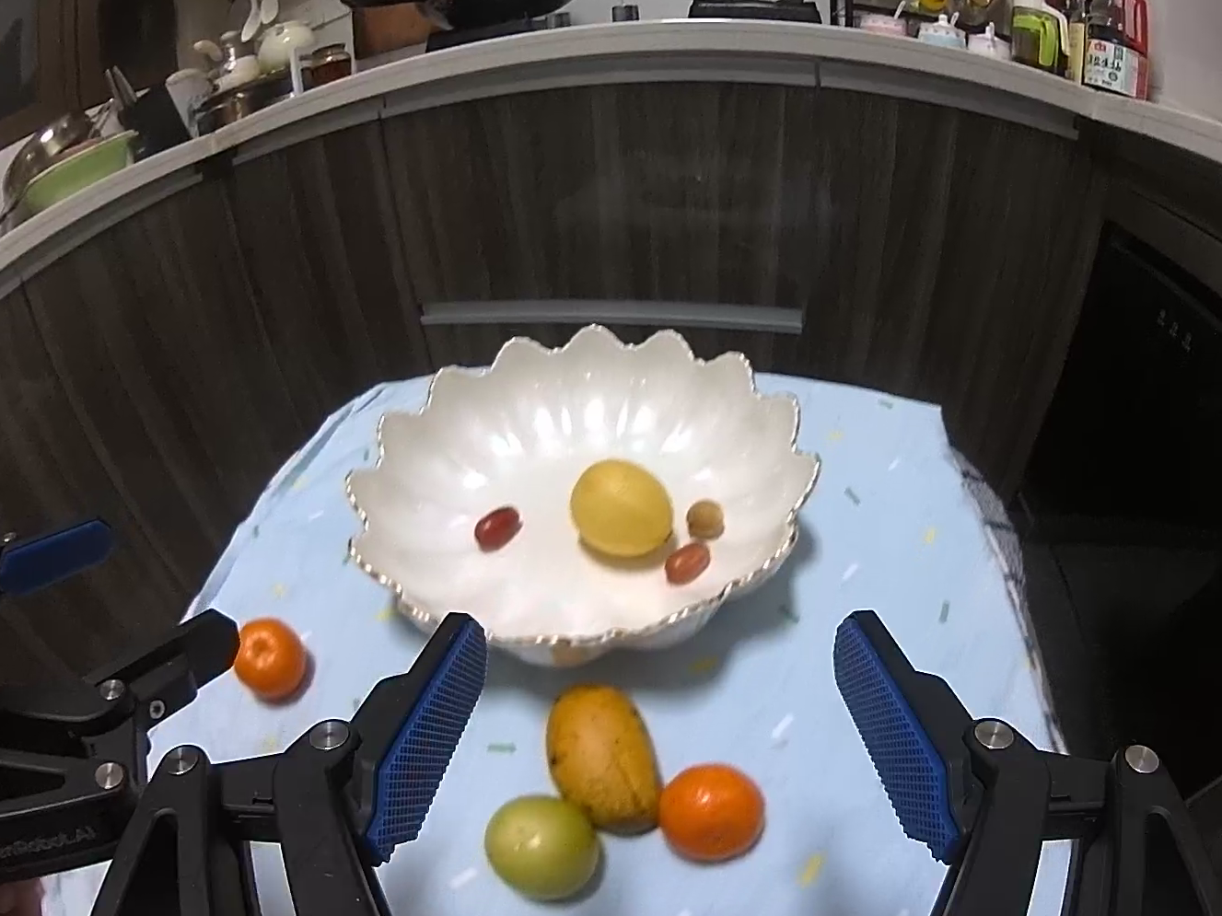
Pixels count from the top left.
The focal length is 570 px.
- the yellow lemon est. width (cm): 5.8
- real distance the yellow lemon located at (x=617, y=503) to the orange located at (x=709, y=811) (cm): 17.4
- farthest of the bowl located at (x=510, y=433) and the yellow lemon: bowl
